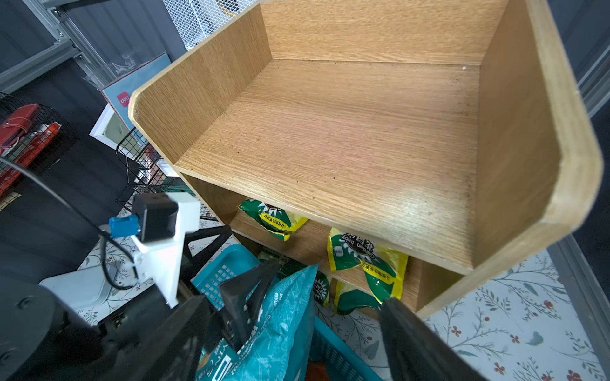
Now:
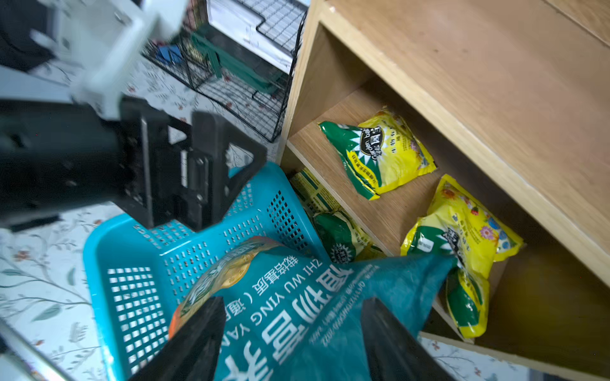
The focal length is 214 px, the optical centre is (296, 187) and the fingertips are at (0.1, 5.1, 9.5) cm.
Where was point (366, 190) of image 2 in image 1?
[279, 235]
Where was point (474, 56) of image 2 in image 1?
[264, 139]
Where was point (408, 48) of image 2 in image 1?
[221, 161]
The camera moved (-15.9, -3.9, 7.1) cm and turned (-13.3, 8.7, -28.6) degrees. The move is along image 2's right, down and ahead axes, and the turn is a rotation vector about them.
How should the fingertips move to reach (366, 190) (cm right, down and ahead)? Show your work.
Same point in image 1: (279, 235)
Lens distortion: small
Without the rotation = (279, 235) rotated by (13.3, -8.7, 28.6) degrees = (238, 165)
Disparity in x = 238 - 366 = -128 px
Pixels from centre = 238 - 296 = -58 px
Depth = (focal length * move right - pixels from centre * move ahead) / disparity = (214 * (-15.9) - (-58) * 7.1) / (-128) = (-3402.6 - (-411.8)) / (-128) = -2990.8 / (-128) = 23.4 cm
Right of the camera = (x - centre x) * depth / focal length = (366 - 296) * 23.4 / 214 = 7.7 cm
Down from the camera = (y - centre y) * depth / focal length = (190 - 187) * 23.4 / 214 = 0.3 cm
From the fingertips = (right, down, depth) - fingertips = (7.7, 0.3, 23.4) - (0.1, 5.1, 9.5) = (7.6, -4.8, 13.9) cm
Would the fingertips close on that exact spot? no
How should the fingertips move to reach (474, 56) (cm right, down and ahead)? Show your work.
Same point in image 1: (264, 139)
Lens distortion: small
Without the rotation = (264, 139) rotated by (13.3, -8.7, 28.6) degrees = (270, 63)
Disparity in x = 270 - 474 = -204 px
Pixels from centre = 270 - 296 = -26 px
Depth = (focal length * move right - pixels from centre * move ahead) / disparity = (214 * (-15.9) - (-26) * 7.1) / (-204) = (-3402.6 - (-184.6)) / (-204) = -3218 / (-204) = 15.8 cm
Right of the camera ~ 13.2 cm
Down from the camera ~ -9.1 cm
From the fingertips = (right, down, depth) - fingertips = (13.2, -9.1, 15.8) - (0.1, 5.1, 9.5) = (13.1, -14.2, 6.3) cm
Would the fingertips close on that exact spot? no
